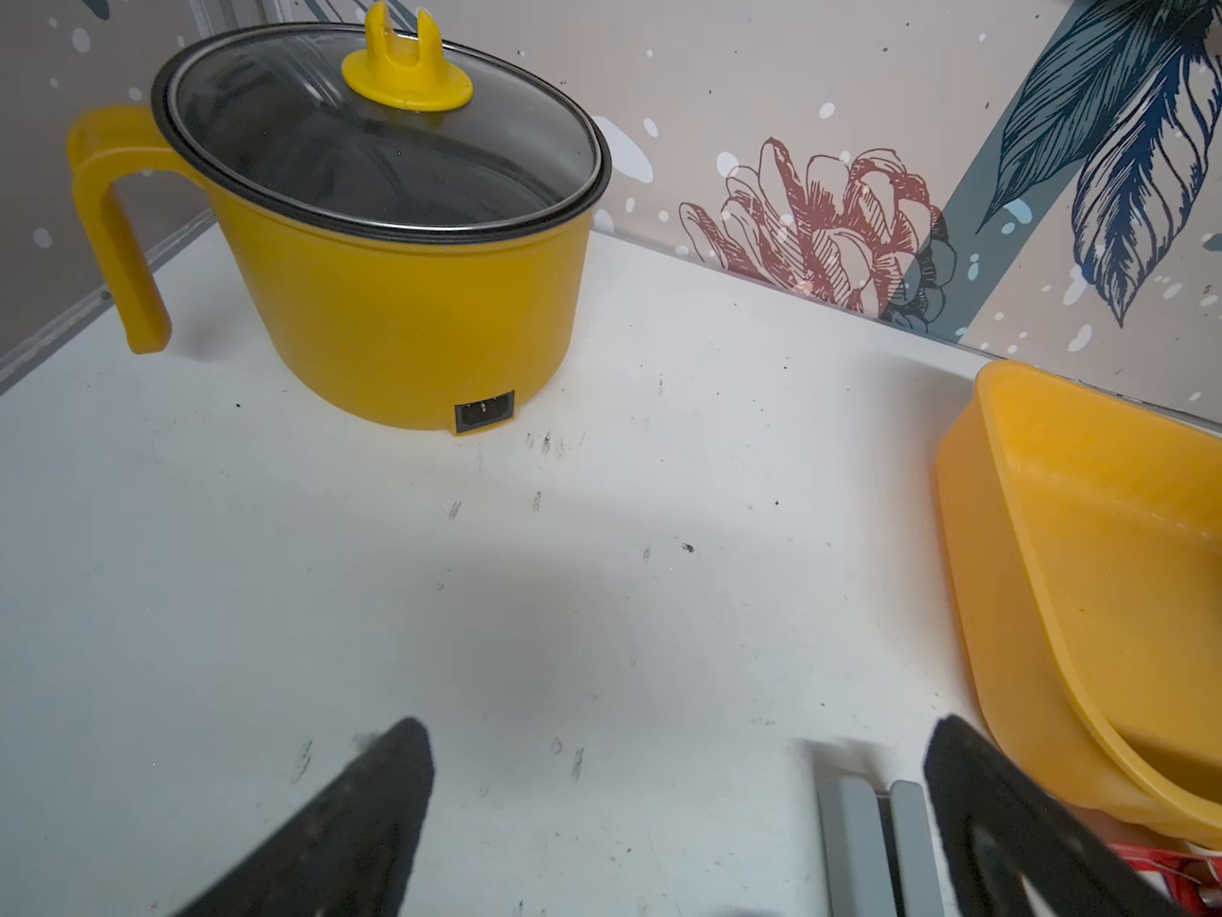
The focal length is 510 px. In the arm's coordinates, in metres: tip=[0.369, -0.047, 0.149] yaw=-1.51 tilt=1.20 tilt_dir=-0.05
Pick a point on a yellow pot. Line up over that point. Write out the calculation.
Yellow pot: pixel (417, 310)
Where the gripper would land: (575, 834)
Error right in the image ≈ -0.097 m
Error up in the image ≈ 0.153 m
Image right, in the arm's axes = (cos(yaw), sin(yaw)) = (cos(-1.51), sin(-1.51)) = (0.061, -0.998)
Image up, in the arm's axes = (-sin(yaw), cos(yaw)) = (0.998, 0.061)
Move = error right · image right + error up · image up = -0.097 · (0.061, -0.998) + 0.153 · (0.998, 0.061) = (0.147, 0.106) m
Goal = tip + move = (0.369, -0.047) + (0.147, 0.106) = (0.516, 0.059) m
Distance to move = √(0.147² + 0.106²) = 0.181 m
Lined up before the move (within 0.02 m)? 0.181 ≥ 0.02, so no
